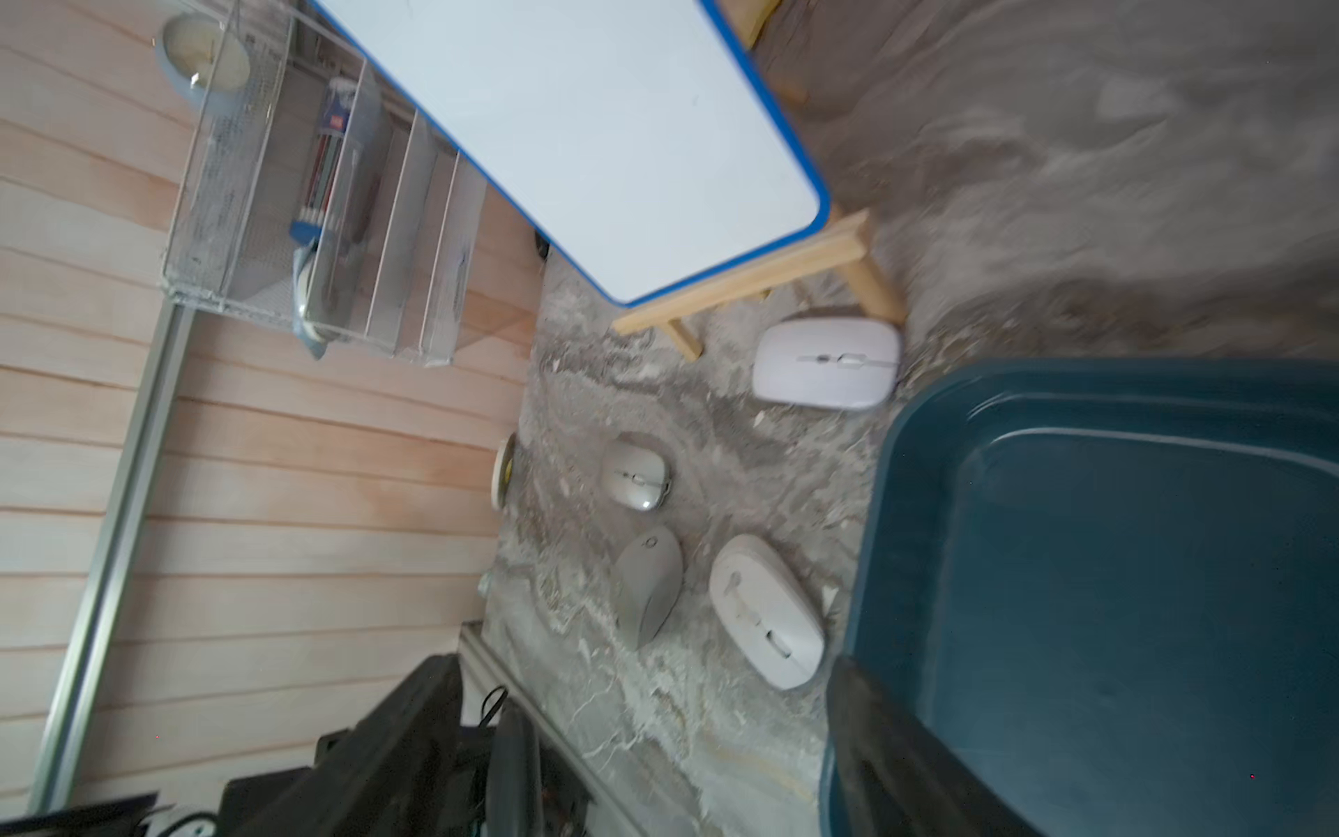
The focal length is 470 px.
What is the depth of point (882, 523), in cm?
24.2
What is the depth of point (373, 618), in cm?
71.4
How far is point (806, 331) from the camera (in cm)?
33.3
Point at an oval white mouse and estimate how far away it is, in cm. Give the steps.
Pixel: (768, 612)
Edge pixels: (732, 638), (801, 586)
Apparent span = √((801 - 732)² + (638 - 586)²) = 86 px
True span ≈ 6.3 cm
Distance from the camera = focal length × true span / apparent span = 470 × 6.3 / 86 = 34.4 cm
